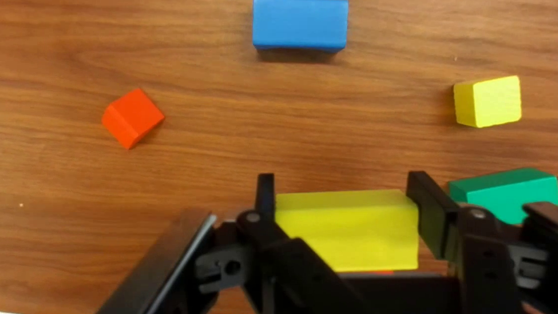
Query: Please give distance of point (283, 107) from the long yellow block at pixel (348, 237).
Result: About 13.8 cm
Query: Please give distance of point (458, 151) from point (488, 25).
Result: About 8.9 cm
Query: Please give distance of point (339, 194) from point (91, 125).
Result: About 20.6 cm
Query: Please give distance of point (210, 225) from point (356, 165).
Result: About 17.7 cm
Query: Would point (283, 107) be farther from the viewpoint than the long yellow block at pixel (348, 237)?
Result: Yes
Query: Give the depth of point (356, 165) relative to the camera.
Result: About 27.3 cm
